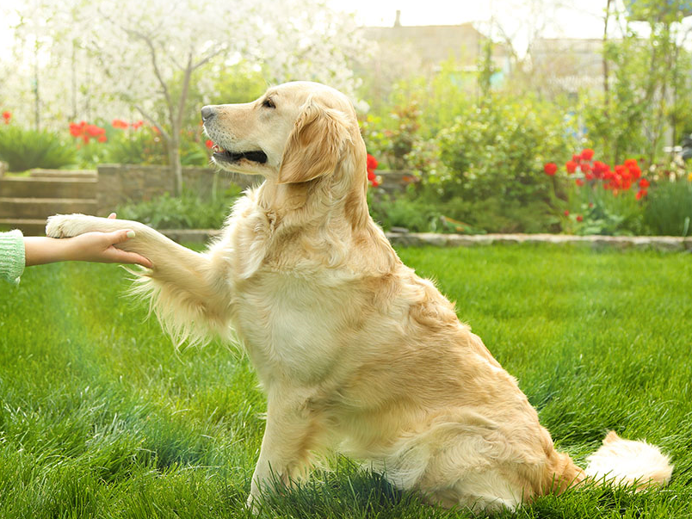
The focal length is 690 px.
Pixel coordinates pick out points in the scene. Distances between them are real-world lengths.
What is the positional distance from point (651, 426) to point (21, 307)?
3.36 meters

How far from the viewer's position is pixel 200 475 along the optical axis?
89.5 inches

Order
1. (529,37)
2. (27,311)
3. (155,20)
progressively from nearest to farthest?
(27,311)
(155,20)
(529,37)

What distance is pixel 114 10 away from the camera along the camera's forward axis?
762 cm

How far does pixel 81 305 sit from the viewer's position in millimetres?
4179

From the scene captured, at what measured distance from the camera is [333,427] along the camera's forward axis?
2.20 m

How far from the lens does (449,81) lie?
12.6 m

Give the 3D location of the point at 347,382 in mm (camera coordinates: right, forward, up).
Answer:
(3, 2115, -377)

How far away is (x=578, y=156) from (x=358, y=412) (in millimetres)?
6701

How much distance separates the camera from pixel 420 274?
5.00m

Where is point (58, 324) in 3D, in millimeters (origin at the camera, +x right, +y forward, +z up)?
(-1557, 3693, -355)

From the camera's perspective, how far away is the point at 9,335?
3314 millimetres

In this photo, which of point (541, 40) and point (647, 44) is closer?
point (647, 44)

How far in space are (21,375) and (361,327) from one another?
1.59 m

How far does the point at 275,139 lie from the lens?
2267mm

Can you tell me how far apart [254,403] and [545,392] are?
4.04 feet

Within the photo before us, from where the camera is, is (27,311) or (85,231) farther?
(27,311)

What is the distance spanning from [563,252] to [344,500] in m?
5.05

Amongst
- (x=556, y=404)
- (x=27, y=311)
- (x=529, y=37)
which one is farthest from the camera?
(x=529, y=37)

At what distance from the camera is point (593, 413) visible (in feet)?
9.29

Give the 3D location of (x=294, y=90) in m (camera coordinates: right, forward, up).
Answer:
(-0.17, 2.29, 0.57)

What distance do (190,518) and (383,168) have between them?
275 inches

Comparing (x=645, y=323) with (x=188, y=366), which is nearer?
(x=188, y=366)
